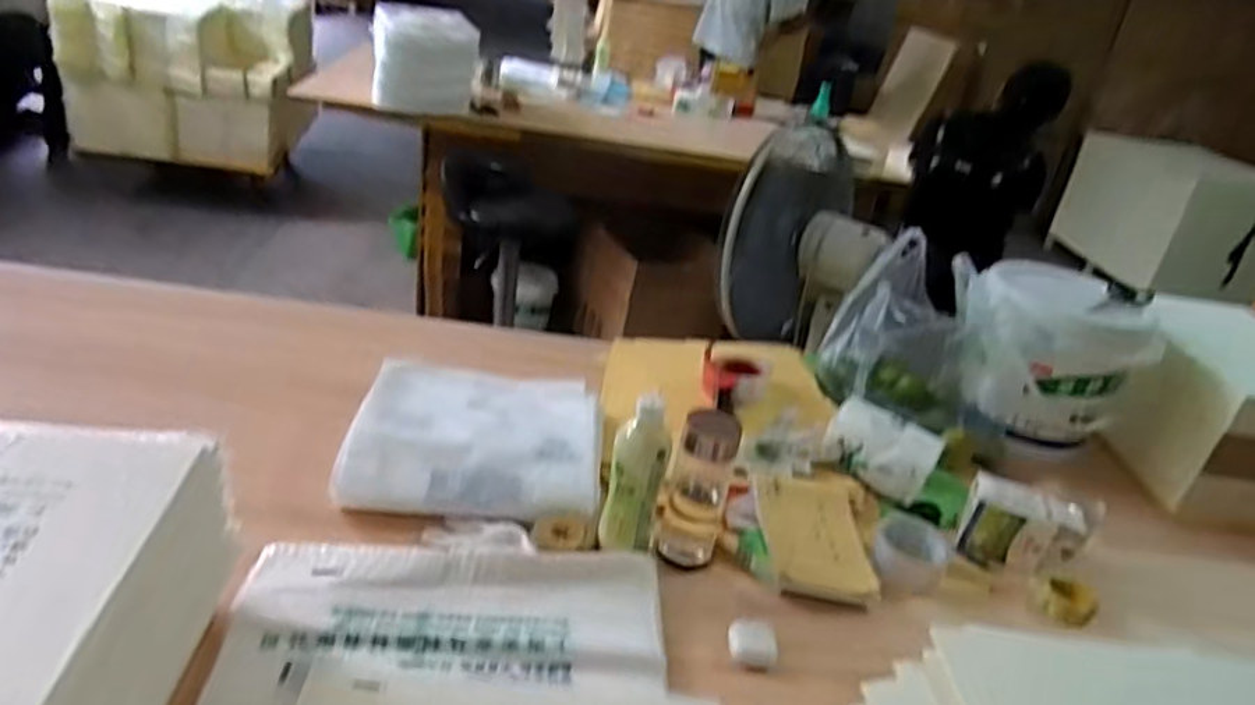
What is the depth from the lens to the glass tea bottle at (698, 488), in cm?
93.4
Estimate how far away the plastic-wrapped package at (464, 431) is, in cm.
104.9
